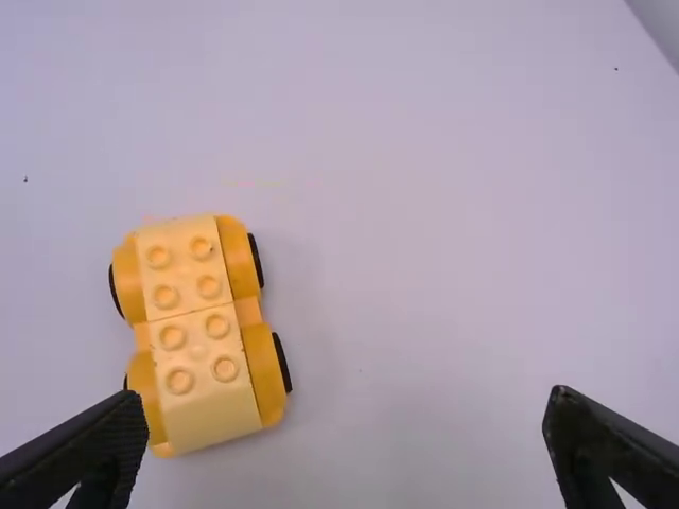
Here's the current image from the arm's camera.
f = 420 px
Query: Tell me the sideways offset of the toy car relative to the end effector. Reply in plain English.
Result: I need to move sideways to line up with the toy car, and the move is 4.2 centimeters to the left.
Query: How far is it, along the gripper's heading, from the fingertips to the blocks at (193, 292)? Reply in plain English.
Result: The fingertips would draw level with the blocks after a forward move of 6.6 centimeters.
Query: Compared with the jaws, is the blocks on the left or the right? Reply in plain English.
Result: In the photo, the blocks are found to the left of the gripper.
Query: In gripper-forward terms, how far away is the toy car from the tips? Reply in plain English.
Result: The gripper's remaining advance to be level with the toy car is 8.5 centimeters.
